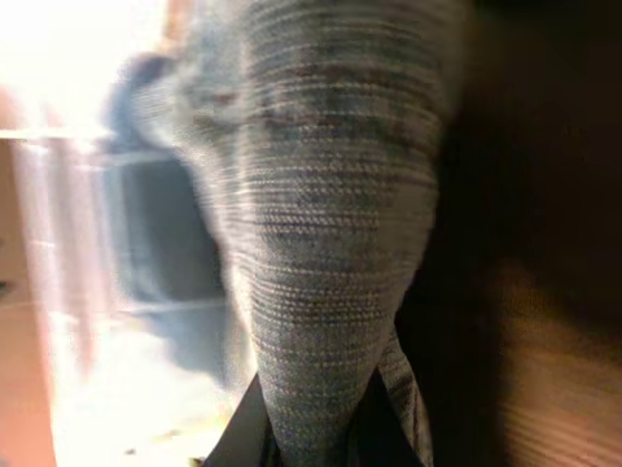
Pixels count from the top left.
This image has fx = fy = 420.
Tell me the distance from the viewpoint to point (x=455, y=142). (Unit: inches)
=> around 5.4in
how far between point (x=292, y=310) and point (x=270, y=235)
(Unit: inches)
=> around 0.5in
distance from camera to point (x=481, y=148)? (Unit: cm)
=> around 12.9cm
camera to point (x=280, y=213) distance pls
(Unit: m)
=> around 0.068m
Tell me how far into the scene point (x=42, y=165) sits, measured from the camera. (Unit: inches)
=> around 9.4in
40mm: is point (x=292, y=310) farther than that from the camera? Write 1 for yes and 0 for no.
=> 1
